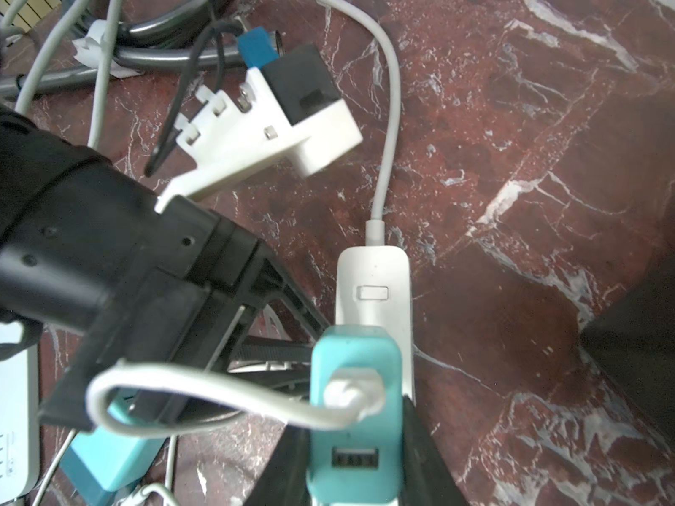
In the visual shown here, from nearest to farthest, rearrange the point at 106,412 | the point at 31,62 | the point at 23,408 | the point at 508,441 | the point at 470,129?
the point at 106,412, the point at 508,441, the point at 470,129, the point at 23,408, the point at 31,62

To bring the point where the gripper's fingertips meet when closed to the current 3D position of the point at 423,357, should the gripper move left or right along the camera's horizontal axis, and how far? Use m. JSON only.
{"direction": "right", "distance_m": 0.044}

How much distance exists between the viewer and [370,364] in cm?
7.9

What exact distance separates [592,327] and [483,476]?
0.091 meters

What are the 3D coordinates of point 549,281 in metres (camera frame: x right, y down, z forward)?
(0.121, 0.015, 0.156)

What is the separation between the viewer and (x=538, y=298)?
15.5 cm

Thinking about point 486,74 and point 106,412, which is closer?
point 106,412

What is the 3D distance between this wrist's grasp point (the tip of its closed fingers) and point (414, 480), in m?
0.033

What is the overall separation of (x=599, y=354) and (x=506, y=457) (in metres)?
0.067

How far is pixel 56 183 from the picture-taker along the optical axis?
9.3cm

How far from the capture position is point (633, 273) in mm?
147

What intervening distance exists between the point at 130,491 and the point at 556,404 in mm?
249

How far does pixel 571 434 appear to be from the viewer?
5.49 inches

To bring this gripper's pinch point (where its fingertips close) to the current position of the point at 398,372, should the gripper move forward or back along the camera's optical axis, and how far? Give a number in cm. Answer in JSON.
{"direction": "back", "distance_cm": 1.8}

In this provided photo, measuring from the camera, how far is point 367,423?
7.6 cm

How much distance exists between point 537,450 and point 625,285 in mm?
95

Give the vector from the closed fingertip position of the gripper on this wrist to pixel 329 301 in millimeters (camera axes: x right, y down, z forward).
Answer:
(-10, -20, 88)

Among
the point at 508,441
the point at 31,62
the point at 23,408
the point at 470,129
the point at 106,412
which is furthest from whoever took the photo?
the point at 31,62

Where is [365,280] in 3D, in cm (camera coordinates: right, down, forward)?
(1.6, 1.4, 15.5)

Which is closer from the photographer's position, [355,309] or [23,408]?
[355,309]

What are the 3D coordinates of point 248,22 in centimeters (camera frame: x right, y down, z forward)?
(-7.8, -19.0, 25.3)

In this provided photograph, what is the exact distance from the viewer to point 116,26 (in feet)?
0.777

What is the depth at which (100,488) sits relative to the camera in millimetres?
167

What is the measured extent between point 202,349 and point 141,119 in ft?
0.817

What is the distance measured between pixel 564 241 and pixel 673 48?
0.137 meters

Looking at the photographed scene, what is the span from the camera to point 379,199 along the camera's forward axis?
0.185 m

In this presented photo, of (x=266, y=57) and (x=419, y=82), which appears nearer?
(x=266, y=57)
